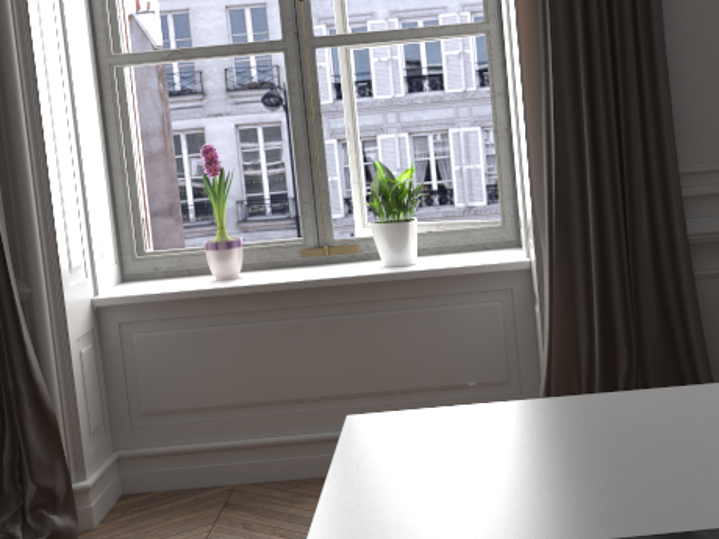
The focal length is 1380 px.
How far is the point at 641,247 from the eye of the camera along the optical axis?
13.5ft

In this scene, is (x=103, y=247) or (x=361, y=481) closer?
(x=361, y=481)

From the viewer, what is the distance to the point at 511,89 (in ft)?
15.1

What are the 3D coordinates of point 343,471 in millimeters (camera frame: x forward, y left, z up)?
(2032, 23, -294)

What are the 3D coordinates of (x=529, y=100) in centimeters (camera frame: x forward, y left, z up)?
(412, -51, 51)

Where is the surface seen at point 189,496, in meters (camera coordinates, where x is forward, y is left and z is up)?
(4.72, 0.57, -0.76)

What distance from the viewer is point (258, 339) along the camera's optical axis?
4.74 meters

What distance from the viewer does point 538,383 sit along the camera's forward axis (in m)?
4.69

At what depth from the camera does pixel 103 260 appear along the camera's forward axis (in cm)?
487

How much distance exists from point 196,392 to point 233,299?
350mm

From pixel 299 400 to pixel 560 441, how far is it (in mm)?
2749

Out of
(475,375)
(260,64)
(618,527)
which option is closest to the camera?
(618,527)

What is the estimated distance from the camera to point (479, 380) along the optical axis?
471 cm

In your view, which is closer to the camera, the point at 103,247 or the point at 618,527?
the point at 618,527

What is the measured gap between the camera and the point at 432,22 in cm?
770

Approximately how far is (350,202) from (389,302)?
127 inches

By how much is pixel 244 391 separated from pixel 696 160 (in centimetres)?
171

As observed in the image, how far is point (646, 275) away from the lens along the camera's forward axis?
4.14 m

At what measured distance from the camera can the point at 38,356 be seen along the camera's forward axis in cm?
439

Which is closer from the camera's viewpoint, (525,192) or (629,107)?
(629,107)

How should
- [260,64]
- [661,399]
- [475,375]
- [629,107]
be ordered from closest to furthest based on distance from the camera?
[661,399]
[629,107]
[475,375]
[260,64]

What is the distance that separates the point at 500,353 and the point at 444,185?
10.6ft

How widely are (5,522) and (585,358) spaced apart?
181cm
